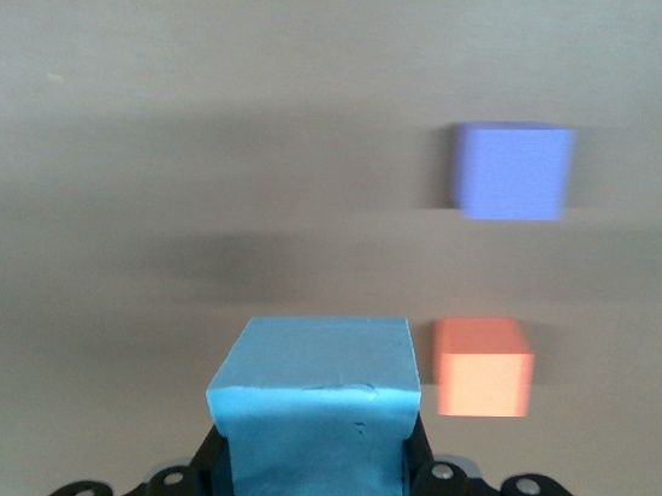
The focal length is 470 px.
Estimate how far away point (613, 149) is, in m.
0.354
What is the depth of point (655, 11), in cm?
31.8
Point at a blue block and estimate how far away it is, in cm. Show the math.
Pixel: (314, 396)
Endpoints: (220, 432), (411, 432)
Size in pixels = 411 − 220 = 191 px
Real size ≈ 5.6 cm
Distance = focal length × real size / size in pixels = 470 × 5.6 / 191 = 13.8 cm
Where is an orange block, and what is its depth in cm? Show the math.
Pixel: (483, 364)
Endpoints: (483, 318), (483, 415)
Size in pixels = 415 − 318 = 97 px
Real size ≈ 8.2 cm
Distance = focal length × real size / size in pixels = 470 × 8.2 / 97 = 39.7 cm
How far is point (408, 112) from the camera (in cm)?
35.4
